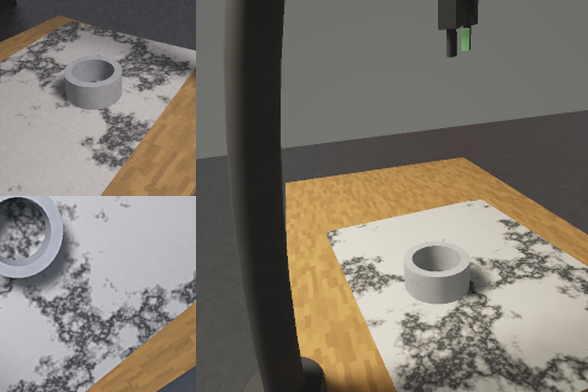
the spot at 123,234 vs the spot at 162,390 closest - The spot at 123,234.
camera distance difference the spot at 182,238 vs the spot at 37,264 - 9.4 cm.
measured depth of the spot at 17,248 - 43.4 cm.
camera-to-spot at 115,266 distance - 47.7 cm.
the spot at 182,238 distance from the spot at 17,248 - 21.8 cm.
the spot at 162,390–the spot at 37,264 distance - 133.8 cm.
